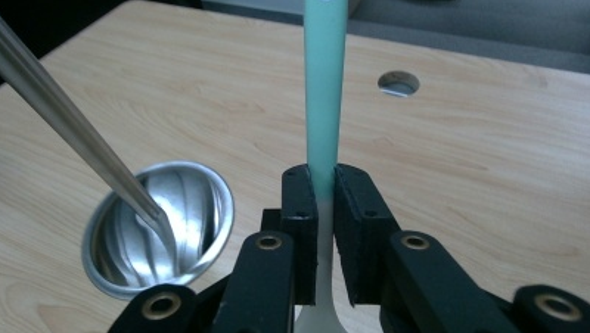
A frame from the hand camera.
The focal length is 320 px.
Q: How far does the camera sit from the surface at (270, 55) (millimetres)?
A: ~460 millimetres
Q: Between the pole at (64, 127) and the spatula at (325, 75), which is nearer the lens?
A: the spatula
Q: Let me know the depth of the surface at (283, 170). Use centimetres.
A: ~33.4 centimetres
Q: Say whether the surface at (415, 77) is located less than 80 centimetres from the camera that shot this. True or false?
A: true
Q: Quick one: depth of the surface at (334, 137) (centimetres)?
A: ~9.3 centimetres
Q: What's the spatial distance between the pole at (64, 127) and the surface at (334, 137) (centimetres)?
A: ~18.7 centimetres
